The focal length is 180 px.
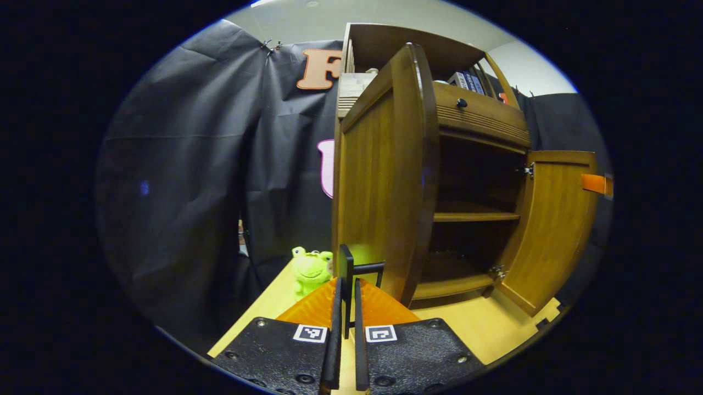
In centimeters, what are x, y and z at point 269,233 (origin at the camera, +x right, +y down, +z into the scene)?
(-33.0, 16.0, 65.5)

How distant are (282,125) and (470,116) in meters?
0.66

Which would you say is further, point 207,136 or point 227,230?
point 227,230

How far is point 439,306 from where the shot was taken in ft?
1.37

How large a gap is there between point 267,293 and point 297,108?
83.7 centimetres

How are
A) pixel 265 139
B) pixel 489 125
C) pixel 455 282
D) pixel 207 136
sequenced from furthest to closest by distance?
pixel 265 139
pixel 455 282
pixel 207 136
pixel 489 125

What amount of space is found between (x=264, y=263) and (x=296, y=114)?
735 millimetres

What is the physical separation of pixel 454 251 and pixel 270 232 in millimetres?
775

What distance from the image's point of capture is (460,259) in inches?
21.72

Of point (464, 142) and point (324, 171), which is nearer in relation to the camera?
point (464, 142)

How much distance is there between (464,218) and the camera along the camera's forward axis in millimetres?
320

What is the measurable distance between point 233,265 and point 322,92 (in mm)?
903

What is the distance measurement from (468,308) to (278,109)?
3.672ft

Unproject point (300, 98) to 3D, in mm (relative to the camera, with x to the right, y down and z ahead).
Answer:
(-222, -505, 631)

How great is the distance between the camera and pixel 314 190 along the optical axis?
2.329ft

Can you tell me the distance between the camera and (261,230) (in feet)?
2.07

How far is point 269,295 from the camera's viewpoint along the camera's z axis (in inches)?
19.11

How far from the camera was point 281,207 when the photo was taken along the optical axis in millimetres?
670

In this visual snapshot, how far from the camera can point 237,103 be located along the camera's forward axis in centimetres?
43.9

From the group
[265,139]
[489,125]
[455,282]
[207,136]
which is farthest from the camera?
[265,139]

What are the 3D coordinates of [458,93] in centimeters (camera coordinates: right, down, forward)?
(24.3, -27.2, 27.0)

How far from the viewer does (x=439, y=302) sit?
0.44 metres

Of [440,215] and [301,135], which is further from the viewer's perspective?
[301,135]
